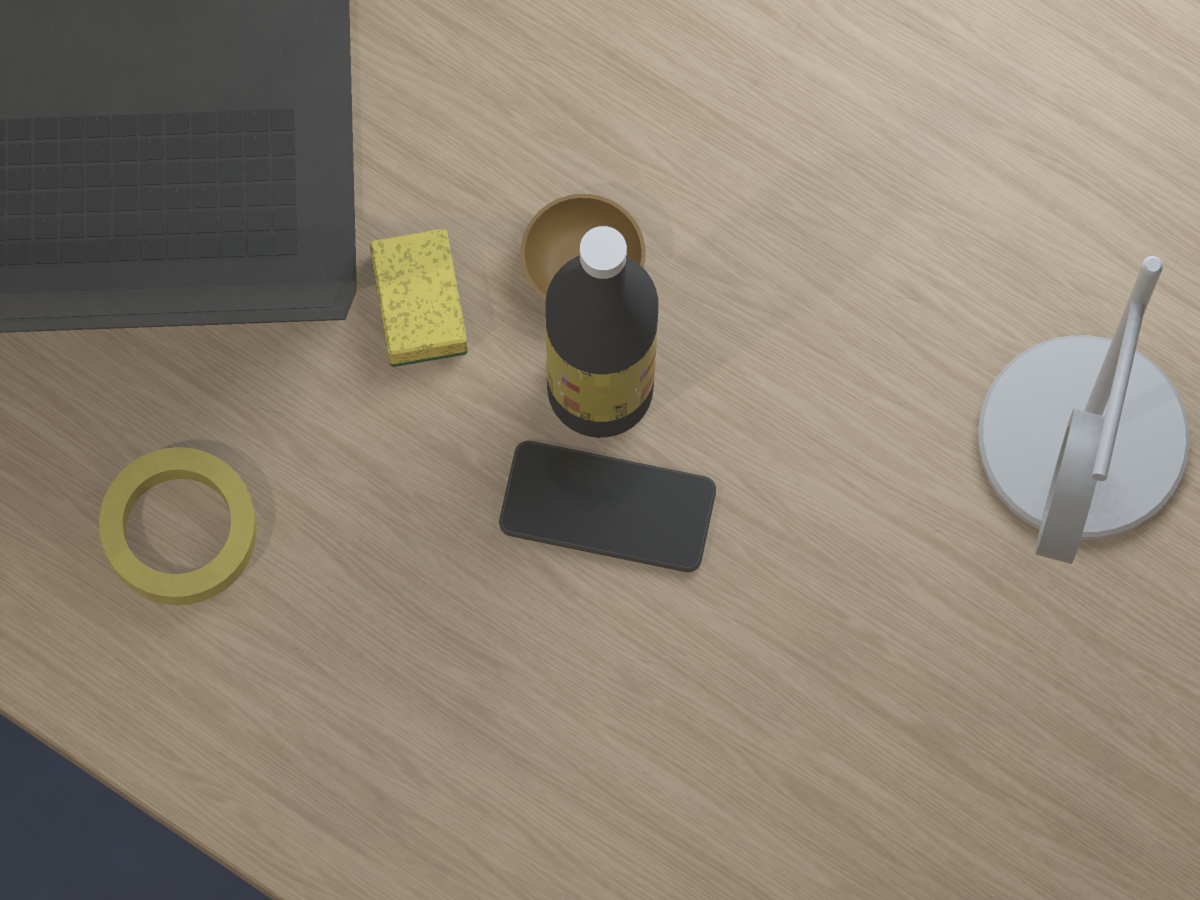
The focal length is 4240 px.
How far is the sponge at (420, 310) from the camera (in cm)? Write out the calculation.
Real span ≈ 9.1 cm
Edge pixels: (407, 235), (429, 360)
Apparent span = √((429 - 407)² + (360 - 235)²) = 127 px
Depth = focal length × real span / apparent span = 4240 × 9.1 / 127 = 303.8 cm
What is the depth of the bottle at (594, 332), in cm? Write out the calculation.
Real span ≈ 7.4 cm
Edge pixels: (546, 332), (656, 332)
Apparent span = 656 - 546 = 110 px
Depth = focal length × real span / apparent span = 4240 × 7.4 / 110 = 285.2 cm
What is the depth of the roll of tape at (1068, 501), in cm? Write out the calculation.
Real span ≈ 9.5 cm
Edge pixels: (1053, 558), (1092, 413)
Apparent span = √((1092 - 1053)² + (558 - 413)²) = 150 px
Depth = focal length × real span / apparent span = 4240 × 9.5 / 150 = 268.5 cm
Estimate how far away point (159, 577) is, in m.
2.954
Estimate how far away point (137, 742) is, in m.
2.945
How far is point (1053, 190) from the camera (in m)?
3.064
